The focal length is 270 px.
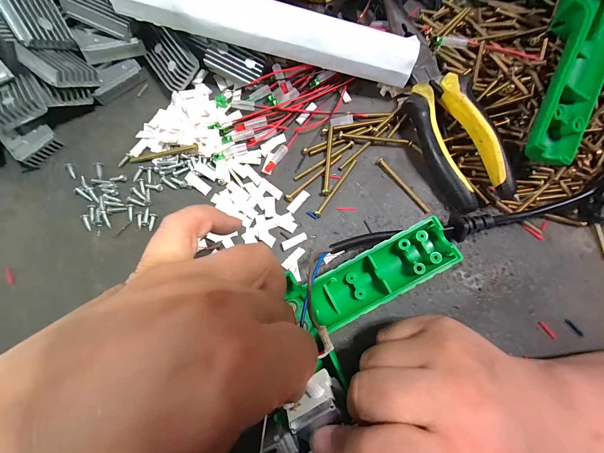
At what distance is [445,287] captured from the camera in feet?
0.636

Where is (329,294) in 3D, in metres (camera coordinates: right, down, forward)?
(0.018, 0.045, 0.180)

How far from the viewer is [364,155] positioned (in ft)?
0.741

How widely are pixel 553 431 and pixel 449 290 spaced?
0.281ft

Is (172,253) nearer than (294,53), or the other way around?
(172,253)

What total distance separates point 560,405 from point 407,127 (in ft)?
0.663

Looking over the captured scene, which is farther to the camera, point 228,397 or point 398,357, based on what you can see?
point 398,357

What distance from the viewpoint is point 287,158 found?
226mm

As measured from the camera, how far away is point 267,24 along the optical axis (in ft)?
0.648

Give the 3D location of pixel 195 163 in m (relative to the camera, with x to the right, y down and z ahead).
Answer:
(-0.085, -0.050, 0.218)

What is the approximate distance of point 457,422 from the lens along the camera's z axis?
10.8 cm

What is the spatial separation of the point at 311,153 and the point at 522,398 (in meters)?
0.193

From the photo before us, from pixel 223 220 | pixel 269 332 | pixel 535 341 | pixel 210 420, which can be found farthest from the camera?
pixel 535 341

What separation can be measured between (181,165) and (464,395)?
0.229 metres

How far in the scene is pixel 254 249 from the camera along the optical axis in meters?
0.125

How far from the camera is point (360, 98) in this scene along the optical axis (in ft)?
0.778

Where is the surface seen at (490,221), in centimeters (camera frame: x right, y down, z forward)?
(13.1, -0.4, 18.9)

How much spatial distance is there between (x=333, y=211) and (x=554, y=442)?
0.168m

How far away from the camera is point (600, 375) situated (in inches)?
5.96

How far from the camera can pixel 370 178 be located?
8.67 inches

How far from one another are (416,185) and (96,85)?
0.269 m

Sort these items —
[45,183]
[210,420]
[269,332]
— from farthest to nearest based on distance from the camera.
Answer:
[45,183] > [269,332] > [210,420]

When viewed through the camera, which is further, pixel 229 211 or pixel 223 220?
pixel 229 211
